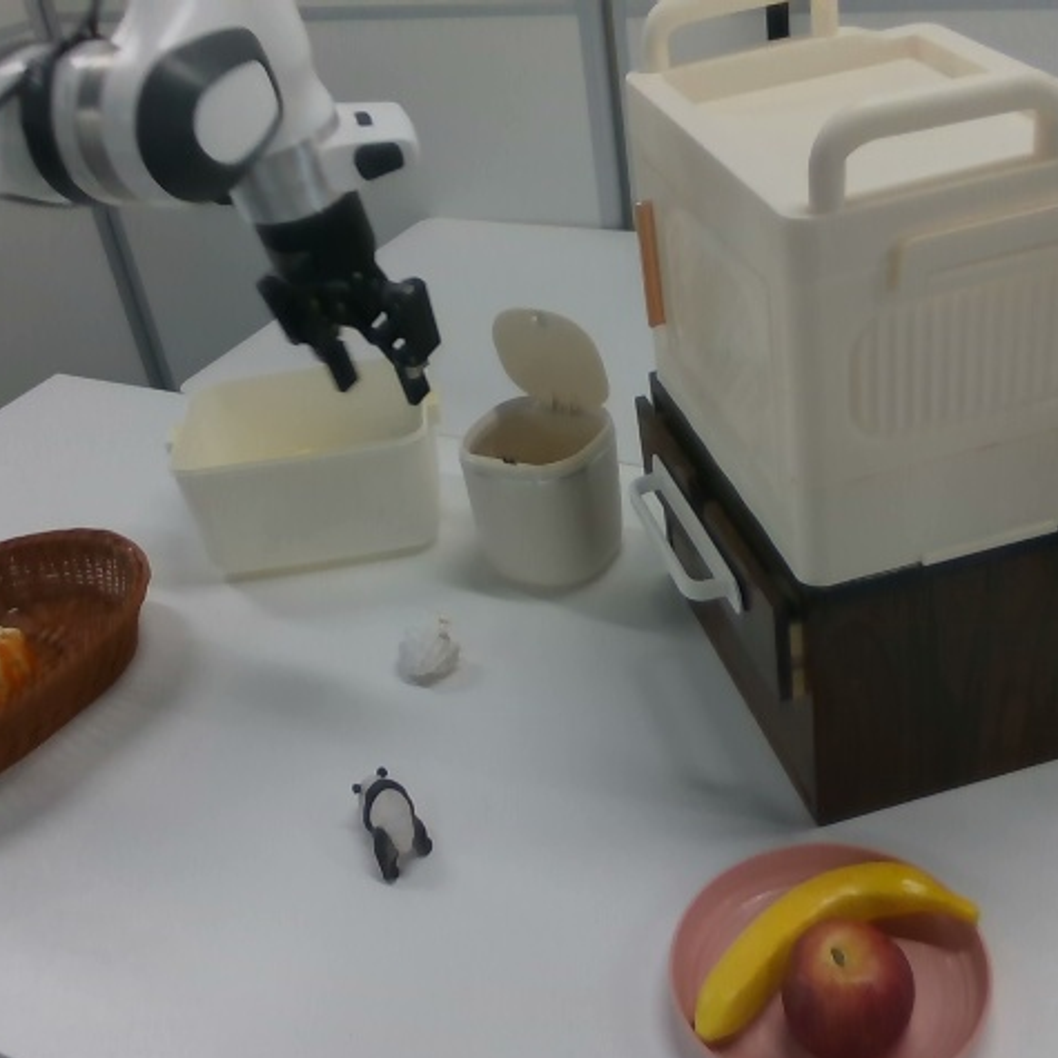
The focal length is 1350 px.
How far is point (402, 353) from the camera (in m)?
0.977
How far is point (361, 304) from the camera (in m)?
0.955
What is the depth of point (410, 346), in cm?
96.0
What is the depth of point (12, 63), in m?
0.794
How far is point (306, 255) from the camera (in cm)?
91.1
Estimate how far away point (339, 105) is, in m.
0.911
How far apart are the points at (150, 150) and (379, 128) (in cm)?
17.8
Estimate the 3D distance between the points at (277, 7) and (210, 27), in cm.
5.6
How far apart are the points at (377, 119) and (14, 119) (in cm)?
22.7
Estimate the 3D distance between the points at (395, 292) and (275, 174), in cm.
11.8
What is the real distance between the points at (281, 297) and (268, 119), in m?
0.208
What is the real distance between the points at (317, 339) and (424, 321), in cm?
10.2
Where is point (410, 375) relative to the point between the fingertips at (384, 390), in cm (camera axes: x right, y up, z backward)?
2.6, 0.7, 4.3
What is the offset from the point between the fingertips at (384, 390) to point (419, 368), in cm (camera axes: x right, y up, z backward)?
3.2, 1.2, 3.8
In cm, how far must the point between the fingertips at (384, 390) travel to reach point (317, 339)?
6.4
